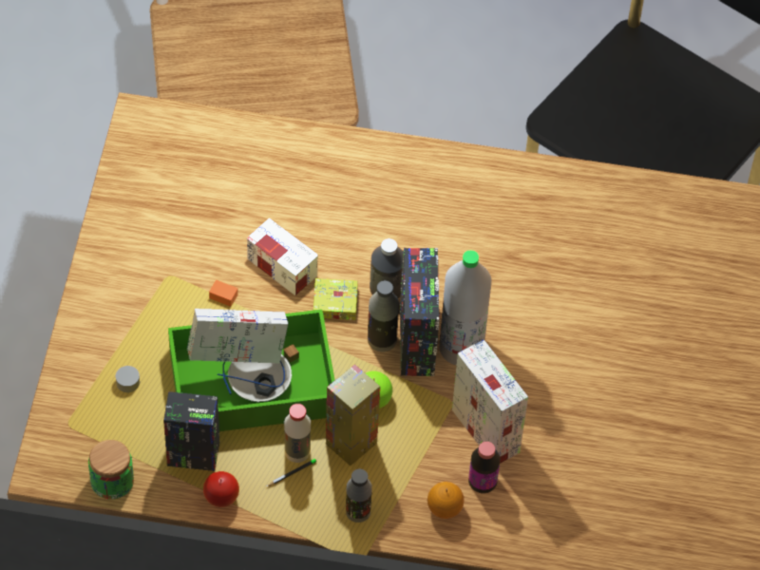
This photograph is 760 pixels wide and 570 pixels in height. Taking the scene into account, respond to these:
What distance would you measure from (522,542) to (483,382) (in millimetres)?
314

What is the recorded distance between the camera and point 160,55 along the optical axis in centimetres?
570.7

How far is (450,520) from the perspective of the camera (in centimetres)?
476.6

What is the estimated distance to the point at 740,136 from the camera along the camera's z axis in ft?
18.462

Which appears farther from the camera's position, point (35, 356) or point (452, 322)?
point (35, 356)

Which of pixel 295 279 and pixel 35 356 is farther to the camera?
pixel 35 356

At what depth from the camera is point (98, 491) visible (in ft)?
15.595

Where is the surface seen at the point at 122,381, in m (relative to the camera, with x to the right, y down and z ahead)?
(-0.495, 0.185, 4.885)

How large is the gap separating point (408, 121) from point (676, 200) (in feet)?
3.824

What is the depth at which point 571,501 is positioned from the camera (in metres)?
4.797

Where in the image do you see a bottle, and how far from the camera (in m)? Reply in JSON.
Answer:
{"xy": [358, 497], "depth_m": 4.678}

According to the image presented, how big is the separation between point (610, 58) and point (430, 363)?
1148mm

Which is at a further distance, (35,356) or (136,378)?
(35,356)

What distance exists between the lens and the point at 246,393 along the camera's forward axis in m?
4.893

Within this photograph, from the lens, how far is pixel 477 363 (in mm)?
4720

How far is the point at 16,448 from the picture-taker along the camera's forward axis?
18.565ft

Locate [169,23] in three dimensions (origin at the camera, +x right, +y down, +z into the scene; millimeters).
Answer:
(-476, -592, 5760)

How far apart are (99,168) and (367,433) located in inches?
33.91
